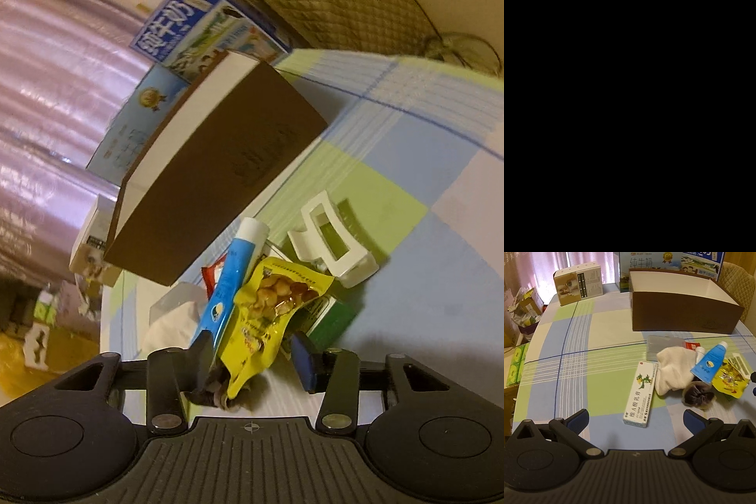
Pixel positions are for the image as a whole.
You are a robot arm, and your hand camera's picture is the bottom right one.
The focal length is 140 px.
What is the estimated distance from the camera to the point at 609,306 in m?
0.464

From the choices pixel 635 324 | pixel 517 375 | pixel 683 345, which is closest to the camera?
pixel 683 345

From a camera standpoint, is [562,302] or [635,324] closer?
[635,324]

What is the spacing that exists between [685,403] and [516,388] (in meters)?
0.670

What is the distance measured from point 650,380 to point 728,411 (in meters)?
0.184

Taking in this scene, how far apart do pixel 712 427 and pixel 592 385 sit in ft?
0.830

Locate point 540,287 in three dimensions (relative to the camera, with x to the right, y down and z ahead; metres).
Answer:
(-0.959, -0.943, 1.087)

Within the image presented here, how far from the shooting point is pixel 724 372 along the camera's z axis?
0.250 meters

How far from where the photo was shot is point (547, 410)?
26.2cm

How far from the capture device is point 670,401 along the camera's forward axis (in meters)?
0.270

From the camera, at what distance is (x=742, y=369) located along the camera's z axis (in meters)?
0.272

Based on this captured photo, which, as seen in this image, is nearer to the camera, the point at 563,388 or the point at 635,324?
the point at 563,388

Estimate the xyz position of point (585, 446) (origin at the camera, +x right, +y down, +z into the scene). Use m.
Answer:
(-0.023, 0.034, 0.064)

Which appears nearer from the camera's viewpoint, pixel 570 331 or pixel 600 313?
pixel 570 331

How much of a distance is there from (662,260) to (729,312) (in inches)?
13.73

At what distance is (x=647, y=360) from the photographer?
326 millimetres

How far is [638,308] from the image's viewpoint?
0.320 metres

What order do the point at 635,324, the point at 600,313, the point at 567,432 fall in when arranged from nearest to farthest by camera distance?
1. the point at 567,432
2. the point at 635,324
3. the point at 600,313

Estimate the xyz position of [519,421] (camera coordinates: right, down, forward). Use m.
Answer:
(-0.247, 0.097, 0.243)

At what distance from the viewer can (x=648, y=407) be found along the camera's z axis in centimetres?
23.6

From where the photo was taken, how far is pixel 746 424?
0.070 meters

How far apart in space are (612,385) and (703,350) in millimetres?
216

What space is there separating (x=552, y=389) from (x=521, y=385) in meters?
0.105
